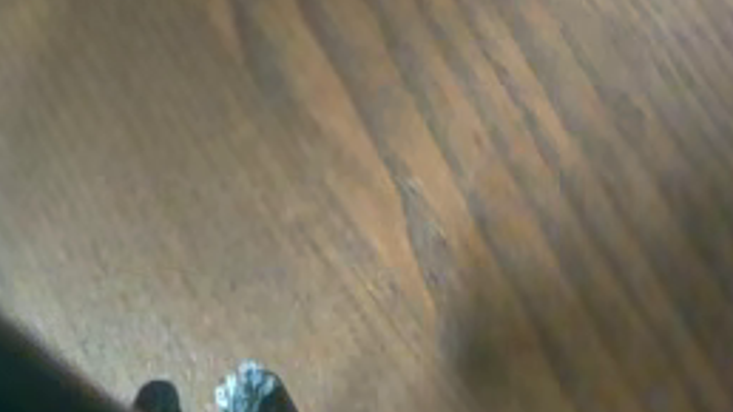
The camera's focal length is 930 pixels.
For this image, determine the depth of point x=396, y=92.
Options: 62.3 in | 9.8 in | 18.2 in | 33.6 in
9.8 in
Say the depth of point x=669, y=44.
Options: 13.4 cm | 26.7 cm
26.7 cm
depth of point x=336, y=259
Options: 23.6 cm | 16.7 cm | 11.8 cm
23.6 cm
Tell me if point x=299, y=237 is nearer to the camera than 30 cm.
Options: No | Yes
Yes
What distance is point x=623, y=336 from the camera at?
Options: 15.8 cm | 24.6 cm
24.6 cm
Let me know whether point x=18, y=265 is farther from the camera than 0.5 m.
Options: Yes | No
No
